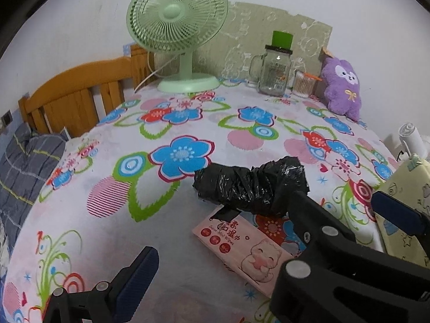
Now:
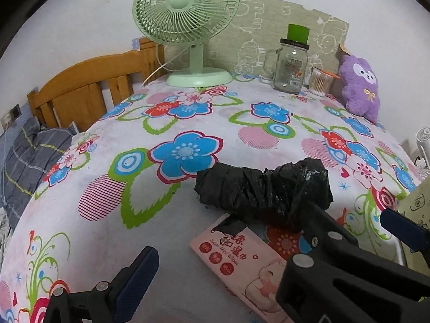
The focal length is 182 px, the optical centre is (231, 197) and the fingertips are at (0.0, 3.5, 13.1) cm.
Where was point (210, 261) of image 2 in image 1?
[210, 242]
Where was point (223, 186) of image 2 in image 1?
[217, 183]
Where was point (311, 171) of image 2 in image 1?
[289, 167]
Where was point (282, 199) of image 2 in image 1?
[267, 191]
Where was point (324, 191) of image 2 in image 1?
[301, 183]
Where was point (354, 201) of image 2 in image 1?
[332, 192]
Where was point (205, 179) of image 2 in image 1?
[202, 177]
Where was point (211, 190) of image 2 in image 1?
[207, 186]
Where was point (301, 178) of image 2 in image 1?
[281, 173]
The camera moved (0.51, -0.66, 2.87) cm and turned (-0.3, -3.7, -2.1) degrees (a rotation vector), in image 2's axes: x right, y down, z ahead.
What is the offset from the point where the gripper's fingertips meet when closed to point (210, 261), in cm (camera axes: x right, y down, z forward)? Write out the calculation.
Match in image 1: (210, 242)
Lens distortion: small
With the camera's turn undone = (210, 242) rotated by (0.3, 3.7, 2.1) degrees = (220, 240)
Disparity in y = 240 − 261 = -21 px
Pixels from centre = 240 − 197 = 43 px
Depth = (focal length × move down − pixels from centre × move ahead) / disparity = (182 × (-0.66) − 43 × 2.87) / (-21) = (-120.12 − 123.41) / (-21) = -243.53 / (-21) = 11.6 cm
Right of the camera ≈ -1.4 cm
Down from the camera ≈ 4.3 cm
Offset = (right, down, depth) − fingertips = (-1.4, 4.3, 11.6) − (0.0, 3.5, 13.1) = (-1.4, 0.8, -1.5) cm
If I closed now, would that point be between the fingertips? yes
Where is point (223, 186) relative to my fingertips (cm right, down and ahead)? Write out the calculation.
Match in image 1: (217, 183)
Lens distortion: small
With the camera's turn undone = (217, 183) rotated by (0.3, 3.7, 2.1) degrees = (229, 182)
Disparity in x = 229 − 223 = 6 px, too small to triangulate
Estimated depth ≈ 13.6 cm
Right of the camera = (x − centre x) × depth / focal length = (223 − 231) × 13.6 / 182 = -0.6 cm
Down from the camera = (y − centre y) × depth / focal length = (186 − 197) × 13.6 / 182 = -0.8 cm
Offset = (right, down, depth) − fingertips = (-0.6, -0.8, 13.6) − (0.0, 3.5, 13.1) = (-0.6, -4.3, 0.5) cm
If I closed now, would that point be between the fingertips? no
